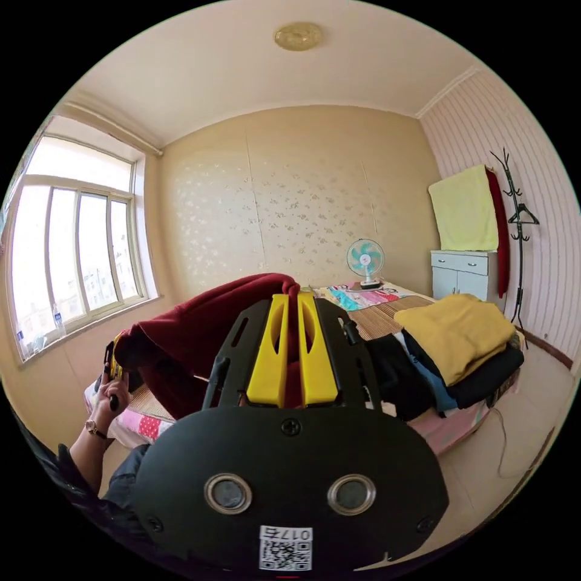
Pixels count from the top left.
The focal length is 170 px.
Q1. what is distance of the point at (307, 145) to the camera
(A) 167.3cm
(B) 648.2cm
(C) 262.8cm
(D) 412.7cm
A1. (A)

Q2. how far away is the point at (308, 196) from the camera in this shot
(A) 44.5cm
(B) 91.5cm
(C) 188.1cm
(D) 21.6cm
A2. (C)

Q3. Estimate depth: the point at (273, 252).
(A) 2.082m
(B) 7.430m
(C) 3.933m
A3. (A)

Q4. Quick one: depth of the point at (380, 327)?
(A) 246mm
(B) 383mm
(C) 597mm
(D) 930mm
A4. (D)

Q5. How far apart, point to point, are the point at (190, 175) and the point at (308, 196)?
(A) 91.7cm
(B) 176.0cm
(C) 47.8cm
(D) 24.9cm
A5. (B)

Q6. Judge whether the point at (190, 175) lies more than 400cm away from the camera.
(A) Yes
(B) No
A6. (B)

